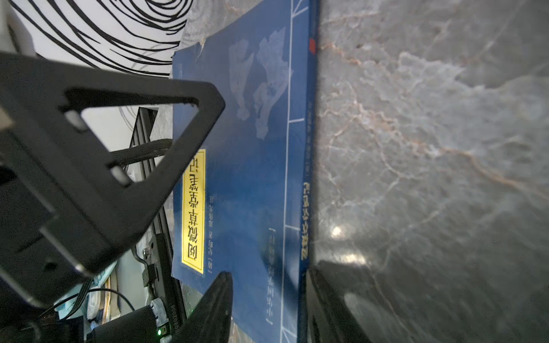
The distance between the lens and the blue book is 11.9 centimetres.
